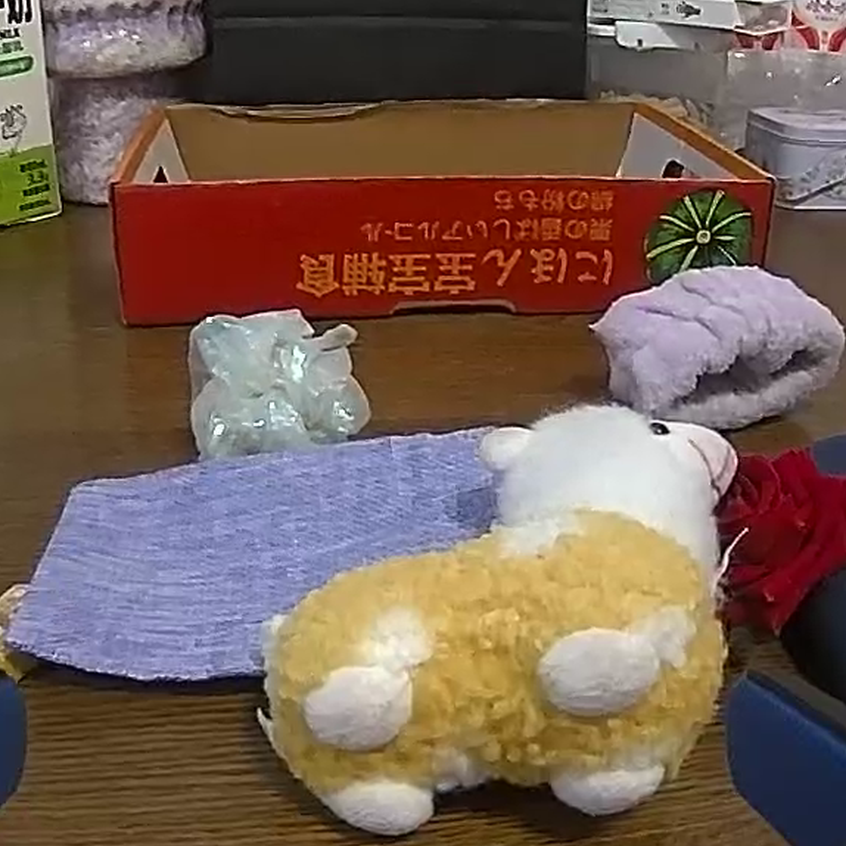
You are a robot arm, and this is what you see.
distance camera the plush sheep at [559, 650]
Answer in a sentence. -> In this image, the depth of the plush sheep at [559, 650] is roughly 209 millimetres.
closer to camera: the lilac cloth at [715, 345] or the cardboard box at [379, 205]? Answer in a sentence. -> Between the lilac cloth at [715, 345] and the cardboard box at [379, 205], the one closer to the camera is the lilac cloth.
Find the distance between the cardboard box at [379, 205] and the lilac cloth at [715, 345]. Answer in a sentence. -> The 3D distance between the cardboard box at [379, 205] and the lilac cloth at [715, 345] comes to 181 millimetres.
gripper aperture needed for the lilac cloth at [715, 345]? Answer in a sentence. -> The lilac cloth at [715, 345] is approximately 63 millimetres in width.
